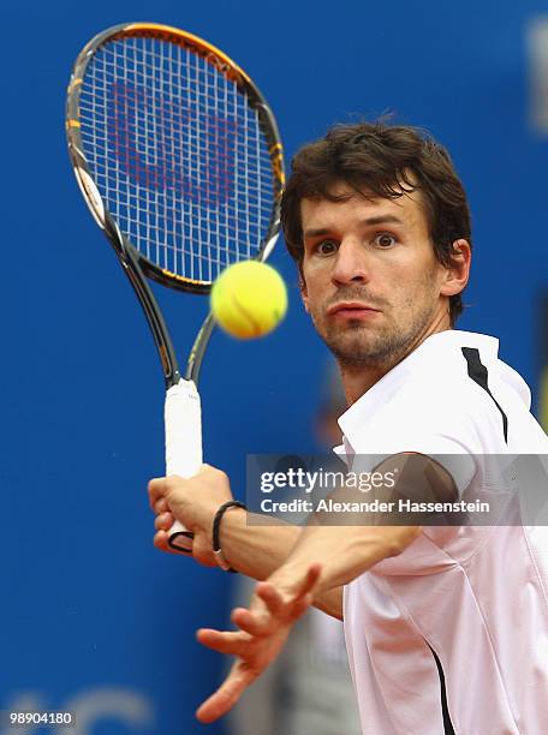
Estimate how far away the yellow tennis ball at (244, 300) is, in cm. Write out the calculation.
Endpoints: (250, 260), (250, 339)
Real size ~ 6.8 cm
Size in the image = 339 - 260 = 79 px
Focal length ~ 7910 px
Depth = focal length * real size / size in the image = 7910 * 6.8 / 79 = 680.9 cm
